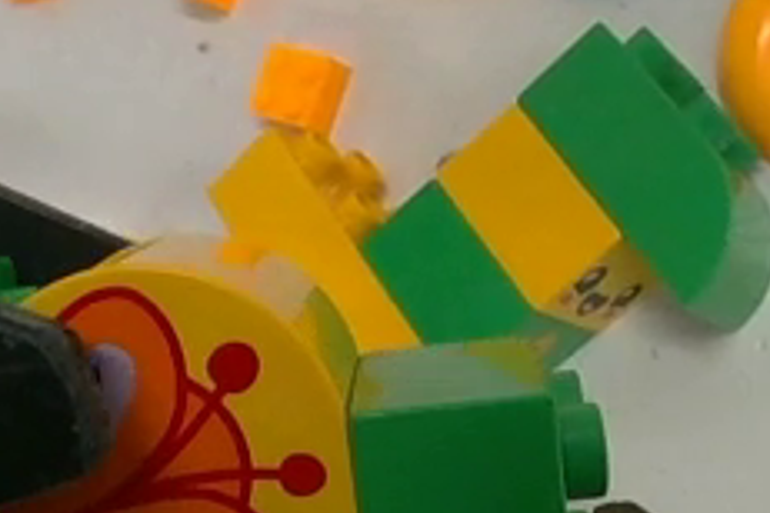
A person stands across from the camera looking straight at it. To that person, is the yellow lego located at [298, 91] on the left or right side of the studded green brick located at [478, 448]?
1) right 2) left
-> 1)
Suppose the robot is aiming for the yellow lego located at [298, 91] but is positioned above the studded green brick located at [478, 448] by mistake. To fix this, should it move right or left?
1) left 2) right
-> 1)
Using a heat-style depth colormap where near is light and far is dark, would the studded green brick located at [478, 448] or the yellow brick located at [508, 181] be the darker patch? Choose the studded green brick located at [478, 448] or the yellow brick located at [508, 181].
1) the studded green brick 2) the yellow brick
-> 2)
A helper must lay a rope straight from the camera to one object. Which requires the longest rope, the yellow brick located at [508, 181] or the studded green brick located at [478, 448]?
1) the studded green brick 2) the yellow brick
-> 2)
